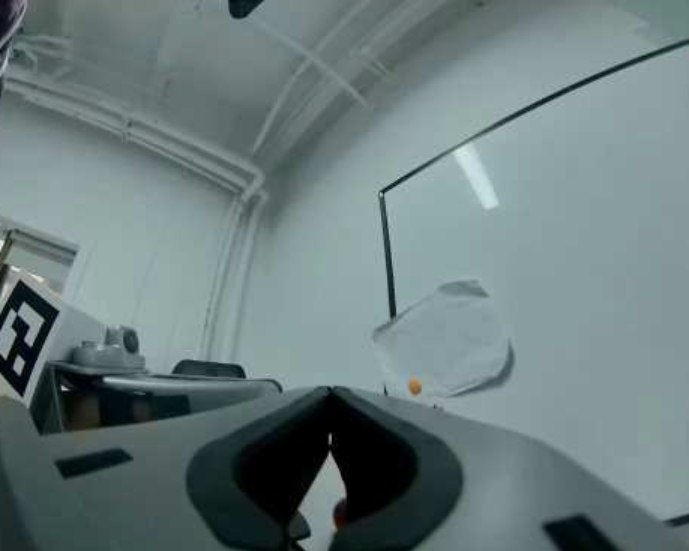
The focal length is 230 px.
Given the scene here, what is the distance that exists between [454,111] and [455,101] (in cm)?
9.2

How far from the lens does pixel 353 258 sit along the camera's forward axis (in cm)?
129.5

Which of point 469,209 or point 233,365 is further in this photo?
point 233,365

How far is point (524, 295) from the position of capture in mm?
359

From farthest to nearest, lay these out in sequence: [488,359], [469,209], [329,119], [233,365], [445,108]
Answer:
[329,119]
[445,108]
[233,365]
[469,209]
[488,359]

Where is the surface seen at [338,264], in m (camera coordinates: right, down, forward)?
(-0.036, -0.064, 1.379)

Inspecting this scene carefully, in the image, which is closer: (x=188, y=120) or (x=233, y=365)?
(x=233, y=365)

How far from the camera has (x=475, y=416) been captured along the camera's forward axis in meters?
0.356

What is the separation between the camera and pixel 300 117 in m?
1.979

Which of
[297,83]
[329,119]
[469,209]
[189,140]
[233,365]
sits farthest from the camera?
[329,119]

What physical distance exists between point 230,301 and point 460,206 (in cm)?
189.5

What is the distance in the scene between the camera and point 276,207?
253.0 cm

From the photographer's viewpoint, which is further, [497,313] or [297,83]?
[297,83]

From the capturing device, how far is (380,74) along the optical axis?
147.8 centimetres

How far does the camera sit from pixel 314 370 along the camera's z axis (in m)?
1.242

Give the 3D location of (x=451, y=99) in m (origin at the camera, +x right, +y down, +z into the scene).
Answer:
(0.634, -1.017, 1.068)

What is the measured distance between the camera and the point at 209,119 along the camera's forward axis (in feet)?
6.696

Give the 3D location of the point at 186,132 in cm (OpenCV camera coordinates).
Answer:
(-138.1, -128.2, 154.5)

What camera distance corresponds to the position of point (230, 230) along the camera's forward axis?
6.575 feet

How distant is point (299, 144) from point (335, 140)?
2.262ft

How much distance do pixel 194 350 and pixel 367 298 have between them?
55.86 inches

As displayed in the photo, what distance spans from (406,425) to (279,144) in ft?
9.060

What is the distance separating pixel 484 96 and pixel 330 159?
4.344ft
